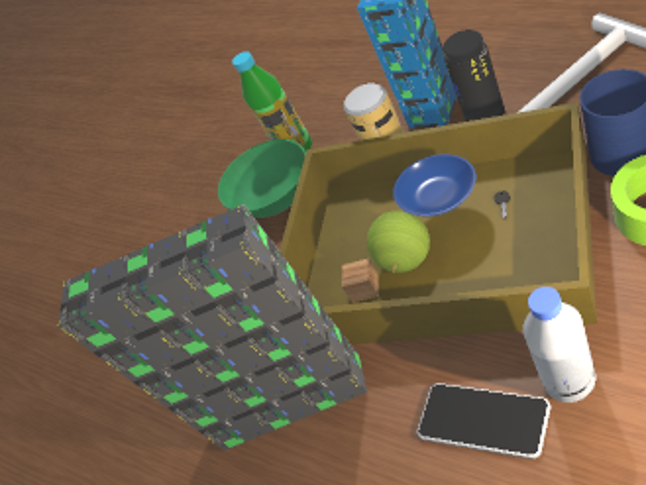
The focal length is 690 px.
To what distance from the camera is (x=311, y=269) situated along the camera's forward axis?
0.997 m

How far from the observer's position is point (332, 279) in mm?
970

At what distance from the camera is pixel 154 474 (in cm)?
89.4

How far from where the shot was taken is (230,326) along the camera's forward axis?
2.329 feet

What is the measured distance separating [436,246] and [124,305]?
426 mm

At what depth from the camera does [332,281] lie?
0.967m

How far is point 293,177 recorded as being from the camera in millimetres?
1143

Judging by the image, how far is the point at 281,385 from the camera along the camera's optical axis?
0.794 m

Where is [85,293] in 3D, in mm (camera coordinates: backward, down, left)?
(-687, 48, 217)

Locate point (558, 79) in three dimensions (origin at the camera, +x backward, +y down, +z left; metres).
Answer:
(-1.003, -0.244, -0.351)

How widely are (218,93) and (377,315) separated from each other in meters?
0.747

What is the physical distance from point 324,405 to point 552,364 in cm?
29.6

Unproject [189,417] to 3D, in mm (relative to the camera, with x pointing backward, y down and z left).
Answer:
(-807, 197, 147)

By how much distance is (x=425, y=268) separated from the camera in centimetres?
91.3

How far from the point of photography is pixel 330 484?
0.779 m

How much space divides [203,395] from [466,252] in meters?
0.372
